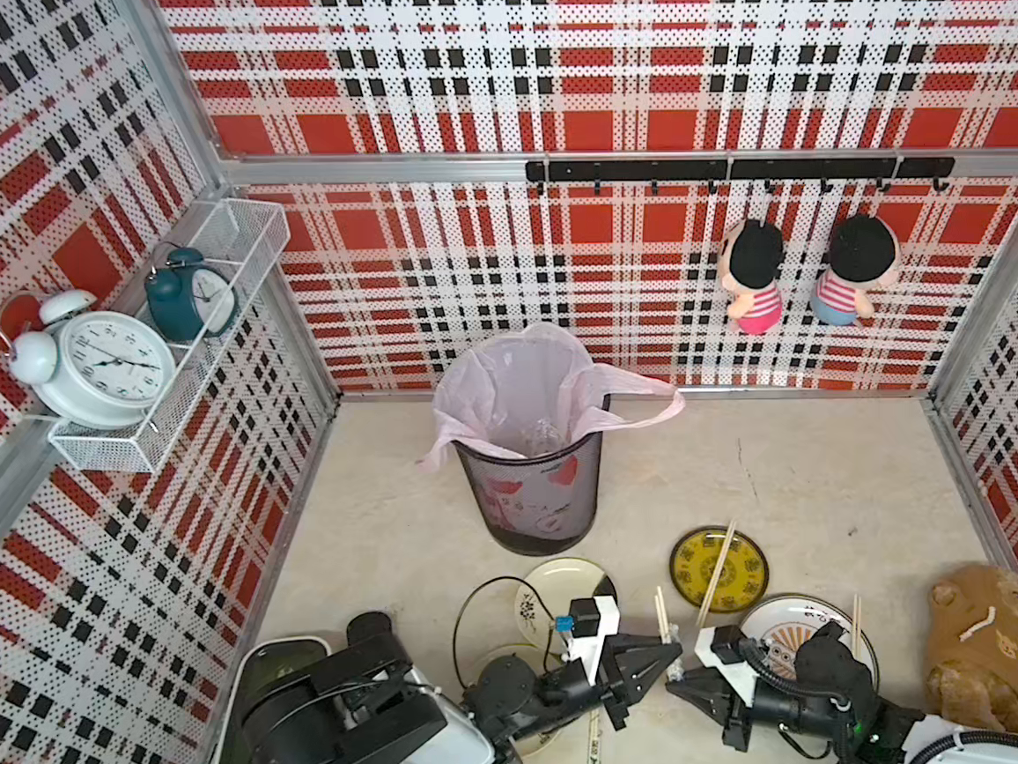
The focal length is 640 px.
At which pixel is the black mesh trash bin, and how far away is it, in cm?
(531, 504), 88.8 cm
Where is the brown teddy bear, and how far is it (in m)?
(982, 671), 0.796 m
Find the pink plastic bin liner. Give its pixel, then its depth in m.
(535, 389), 0.960 m
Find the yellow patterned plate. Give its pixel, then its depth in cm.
(742, 580), 98.2 cm
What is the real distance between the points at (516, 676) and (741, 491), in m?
0.577
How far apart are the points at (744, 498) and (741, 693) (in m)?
0.448
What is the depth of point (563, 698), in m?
0.690
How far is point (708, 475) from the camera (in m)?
1.121
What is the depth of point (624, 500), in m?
1.079
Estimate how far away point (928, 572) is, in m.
1.003
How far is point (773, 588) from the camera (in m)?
0.956
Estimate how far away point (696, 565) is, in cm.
100.1
